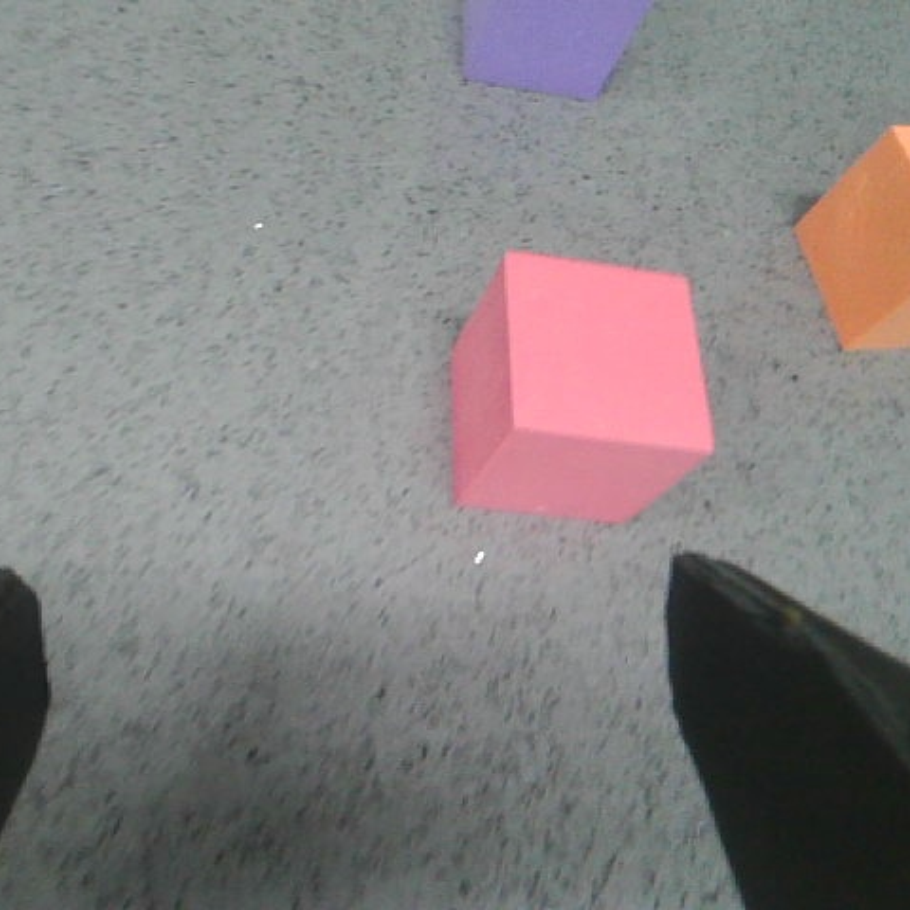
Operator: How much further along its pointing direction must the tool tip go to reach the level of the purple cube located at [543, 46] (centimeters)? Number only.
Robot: 30.7
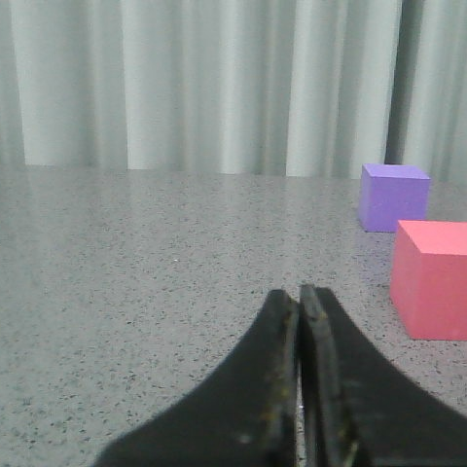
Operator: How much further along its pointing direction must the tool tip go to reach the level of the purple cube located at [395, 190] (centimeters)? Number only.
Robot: 35.7
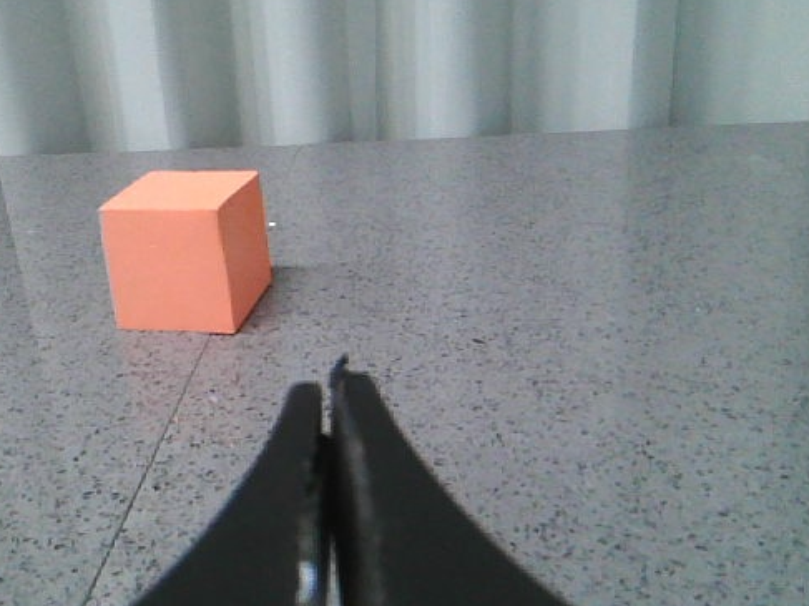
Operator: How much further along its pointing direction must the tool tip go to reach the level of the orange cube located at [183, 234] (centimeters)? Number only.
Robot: 25.1
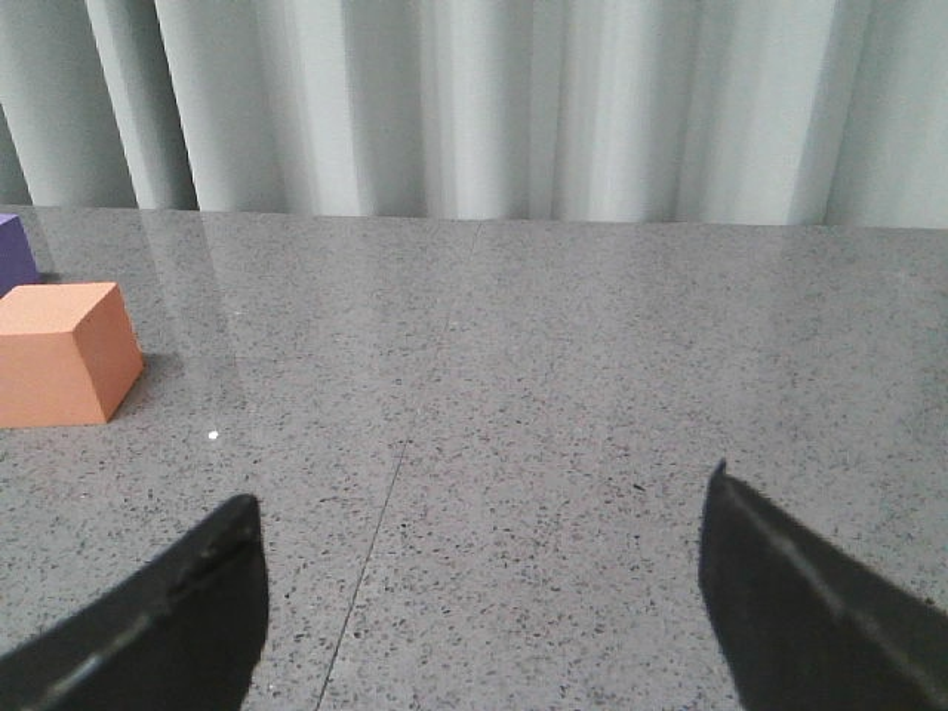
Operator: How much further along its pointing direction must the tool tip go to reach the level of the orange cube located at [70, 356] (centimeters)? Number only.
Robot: 26.9
